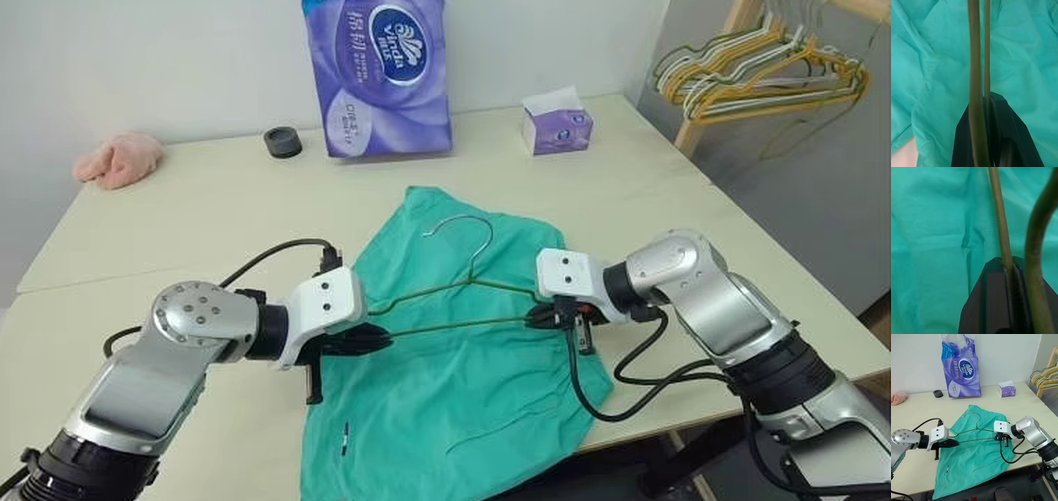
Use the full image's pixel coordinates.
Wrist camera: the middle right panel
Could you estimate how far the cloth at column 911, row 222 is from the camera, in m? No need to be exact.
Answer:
0.11 m
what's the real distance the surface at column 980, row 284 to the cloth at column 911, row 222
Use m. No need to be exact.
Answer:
0.06 m
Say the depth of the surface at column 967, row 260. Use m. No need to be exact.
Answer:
0.11 m
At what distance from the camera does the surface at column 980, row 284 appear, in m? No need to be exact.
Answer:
0.07 m
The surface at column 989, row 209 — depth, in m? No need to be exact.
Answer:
0.11 m
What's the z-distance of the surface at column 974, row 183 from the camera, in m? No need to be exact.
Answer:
0.12 m
